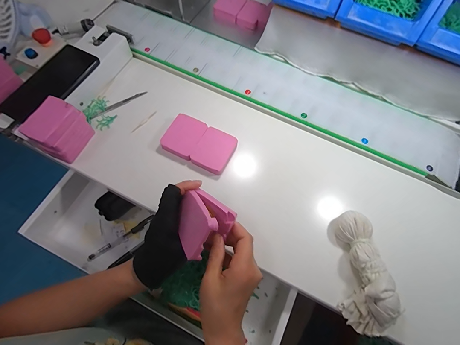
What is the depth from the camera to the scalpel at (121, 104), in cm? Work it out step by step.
Opposite edges: (90, 117), (147, 91)
Actual size across the view ≈ 11.7 cm
Apparent size = √((147 - 90)² + (117 - 91)²) = 63 px
Focal length ≈ 250 px
Depth = focal length × actual size / apparent size = 250 × 11.7 / 63 = 46.4 cm
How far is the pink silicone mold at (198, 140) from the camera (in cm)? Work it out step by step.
Opposite edges: (168, 127), (230, 158)
Actual size across the view ≈ 12.0 cm
Apparent size = √((230 - 168)² + (158 - 127)²) = 69 px
Depth = focal length × actual size / apparent size = 250 × 12.0 / 69 = 43.5 cm
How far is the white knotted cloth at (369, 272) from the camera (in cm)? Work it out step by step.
Opposite edges: (342, 212), (379, 336)
Actual size across the view ≈ 17.7 cm
Apparent size = √((379 - 342)² + (336 - 212)²) = 129 px
Depth = focal length × actual size / apparent size = 250 × 17.7 / 129 = 34.3 cm
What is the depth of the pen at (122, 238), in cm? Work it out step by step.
Opposite edges: (87, 261), (152, 218)
Actual size across the view ≈ 15.1 cm
Apparent size = √((152 - 87)² + (261 - 218)²) = 78 px
Depth = focal length × actual size / apparent size = 250 × 15.1 / 78 = 48.4 cm
